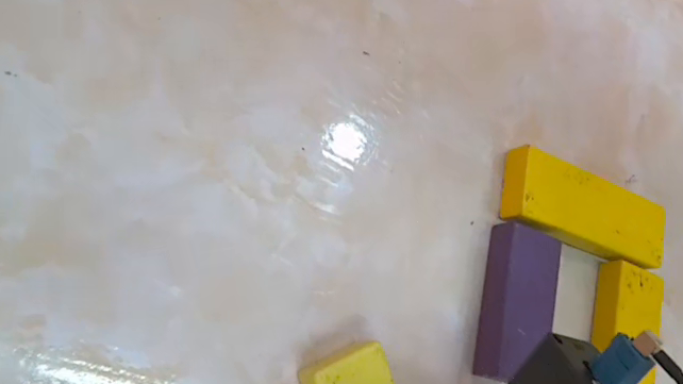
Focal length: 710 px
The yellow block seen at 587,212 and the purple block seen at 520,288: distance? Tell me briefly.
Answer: 5.2 centimetres or so.
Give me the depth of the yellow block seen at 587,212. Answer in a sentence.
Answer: Its depth is about 31.8 centimetres.
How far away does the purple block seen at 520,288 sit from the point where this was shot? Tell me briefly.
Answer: Roughly 29.3 centimetres.
